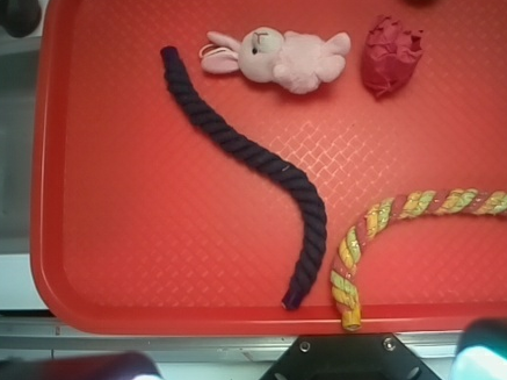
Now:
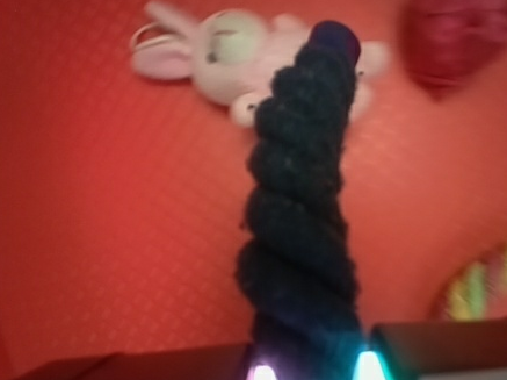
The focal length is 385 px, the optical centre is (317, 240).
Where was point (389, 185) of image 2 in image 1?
[342, 146]
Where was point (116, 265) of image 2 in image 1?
[161, 169]
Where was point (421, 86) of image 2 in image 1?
[370, 92]
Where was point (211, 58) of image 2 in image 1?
[254, 51]
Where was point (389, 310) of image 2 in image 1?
[332, 226]
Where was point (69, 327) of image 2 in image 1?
[117, 205]
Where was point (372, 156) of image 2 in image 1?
[335, 127]
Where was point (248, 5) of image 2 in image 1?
[276, 32]
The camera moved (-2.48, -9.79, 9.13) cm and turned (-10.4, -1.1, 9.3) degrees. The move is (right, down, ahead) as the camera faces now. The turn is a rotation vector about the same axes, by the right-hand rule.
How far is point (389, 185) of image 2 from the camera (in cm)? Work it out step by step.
Match in image 1: (342, 146)
Lens distortion: small
Without the rotation = (342, 146) rotated by (10.4, 1.1, -9.3) degrees = (329, 64)
Parallax in y = 64 − 185 = -121 px
Pixels from centre = 64 − 240 = -176 px
Depth = (focal length × move down − pixels from centre × move ahead) / parallax = (385 × (-9.79) − (-176) × 9.13) / (-121) = (-3769.15 − (-1606.88)) / (-121) = -2162.27 / (-121) = 17.9 cm
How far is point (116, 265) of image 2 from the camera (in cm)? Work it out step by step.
Match in image 1: (161, 169)
Lens distortion: small
Without the rotation = (161, 169) rotated by (10.4, 1.1, -9.3) degrees = (147, 122)
Parallax in y = 122 − 265 = -143 px
Pixels from centre = 122 − 240 = -118 px
Depth = (focal length × move down − pixels from centre × move ahead) / parallax = (385 × (-9.79) − (-118) × 9.13) / (-143) = (-3769.15 − (-1077.34)) / (-143) = -2691.81 / (-143) = 18.8 cm
